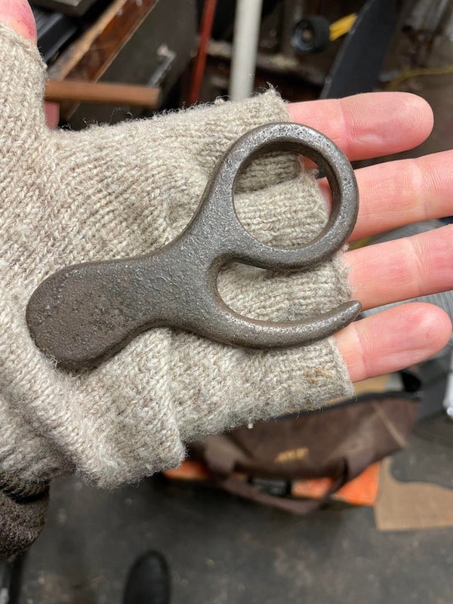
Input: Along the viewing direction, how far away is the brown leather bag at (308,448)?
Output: 40.9 inches
